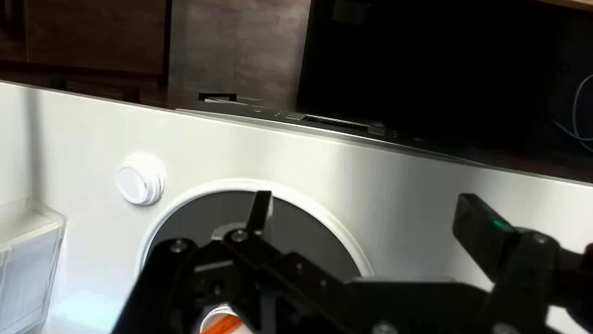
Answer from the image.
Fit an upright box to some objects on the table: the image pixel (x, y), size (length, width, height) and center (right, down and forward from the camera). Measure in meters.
1. white plastic lid: [140, 178]; [0.086, 0.082, 0.030]; [-0.278, 0.020, 0.610] m

